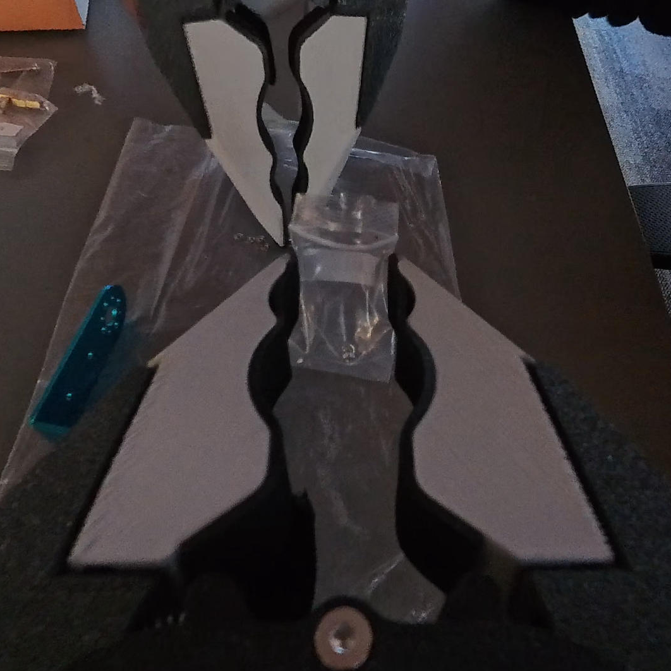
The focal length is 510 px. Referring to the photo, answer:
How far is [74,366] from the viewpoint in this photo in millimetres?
189

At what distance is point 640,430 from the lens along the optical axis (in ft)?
0.688

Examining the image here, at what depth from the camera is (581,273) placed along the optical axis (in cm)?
25.2

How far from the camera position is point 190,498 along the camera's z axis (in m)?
0.072

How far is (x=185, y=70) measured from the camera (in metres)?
0.176

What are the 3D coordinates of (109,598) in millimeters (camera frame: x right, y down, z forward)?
(-26, 30, 61)

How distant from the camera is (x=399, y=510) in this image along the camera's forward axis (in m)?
0.081

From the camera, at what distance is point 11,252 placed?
234 mm

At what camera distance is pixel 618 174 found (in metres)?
0.293

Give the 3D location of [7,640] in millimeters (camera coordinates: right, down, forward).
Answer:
(-35, 32, 58)

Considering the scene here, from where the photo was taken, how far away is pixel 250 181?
0.683ft

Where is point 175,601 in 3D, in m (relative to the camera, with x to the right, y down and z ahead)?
(-0.020, 0.033, 0.066)
